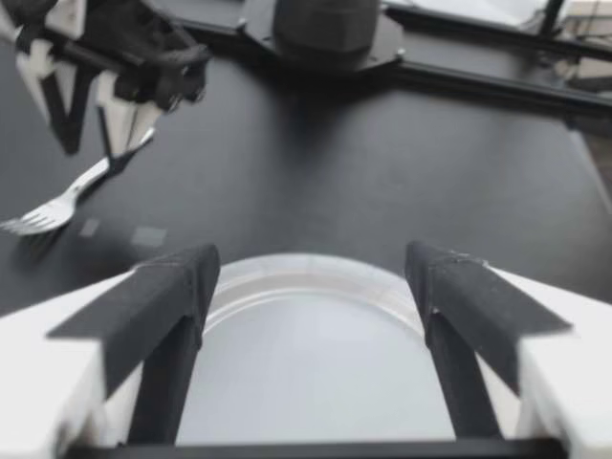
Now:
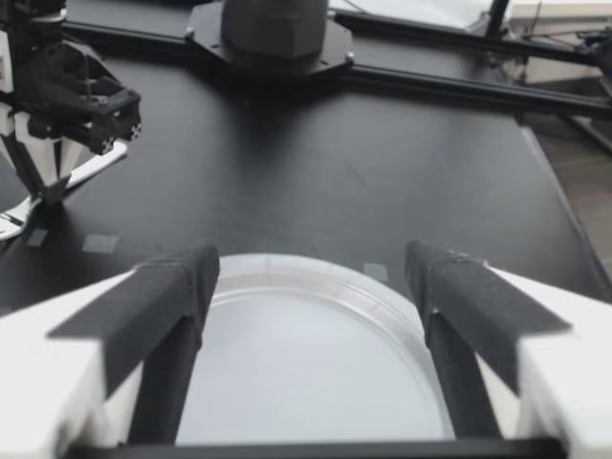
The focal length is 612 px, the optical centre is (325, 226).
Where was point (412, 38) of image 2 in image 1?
[463, 35]
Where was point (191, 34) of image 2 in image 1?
[243, 26]
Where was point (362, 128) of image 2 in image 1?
[408, 127]
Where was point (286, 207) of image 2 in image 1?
[328, 206]
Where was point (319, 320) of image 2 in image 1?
[357, 322]
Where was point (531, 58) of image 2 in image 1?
[584, 59]
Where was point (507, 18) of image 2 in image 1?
[561, 17]
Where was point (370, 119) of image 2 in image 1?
[416, 118]
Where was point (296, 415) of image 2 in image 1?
[330, 414]
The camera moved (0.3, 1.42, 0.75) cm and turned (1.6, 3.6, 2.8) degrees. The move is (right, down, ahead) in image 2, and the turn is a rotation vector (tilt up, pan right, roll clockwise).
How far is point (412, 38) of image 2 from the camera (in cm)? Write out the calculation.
In image 1: (463, 35)
Lens distortion: small
Without the rotation = (463, 35) rotated by (-1.6, -3.6, -2.8) degrees = (413, 50)
Shift in y = 50 - 38 = 12 px
Pixels from centre = 50 - 226 = -176 px
Depth = (focal length * move down - pixels from centre * move ahead) / shift = (612 * 1.42 - (-176) * 0.75) / 12 = (869.04 - (-132)) / 12 = 1001.04 / 12 = 83.4 cm
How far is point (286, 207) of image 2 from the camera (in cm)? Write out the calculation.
In image 1: (328, 206)
Lens distortion: small
Without the rotation = (328, 206) rotated by (-1.6, -3.6, -2.8) degrees = (289, 224)
Shift in y = 224 - 207 = 17 px
Pixels from centre = 224 - 226 = -2 px
Depth = (focal length * move down - pixels from centre * move ahead) / shift = (612 * 1.42 - (-2) * 0.75) / 17 = (869.04 - (-1.5)) / 17 = 870.54 / 17 = 51.2 cm
